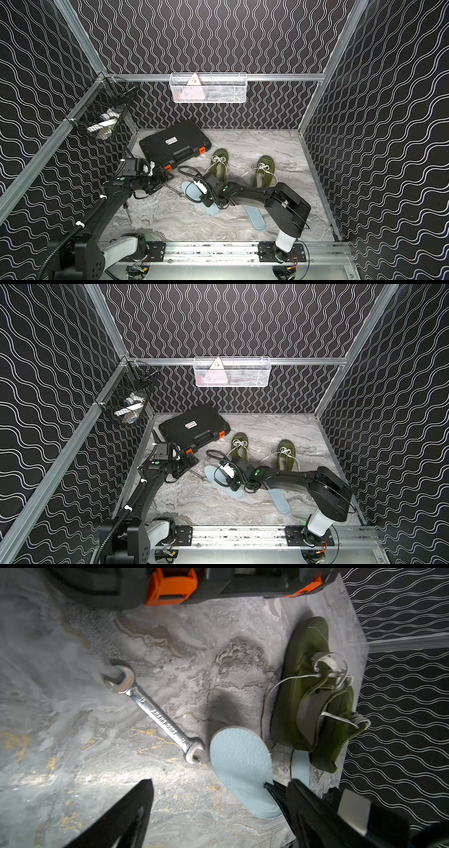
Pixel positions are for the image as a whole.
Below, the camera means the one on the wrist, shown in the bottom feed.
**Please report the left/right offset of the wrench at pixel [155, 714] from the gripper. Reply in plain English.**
Measured sideways from the fingers, the position of the wrench at pixel [155, 714] is 8 centimetres left.

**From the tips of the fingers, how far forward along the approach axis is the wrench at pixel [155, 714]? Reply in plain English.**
In the pointing direction, the distance still to close between the jaws and the wrench at pixel [155, 714] is 9 centimetres.

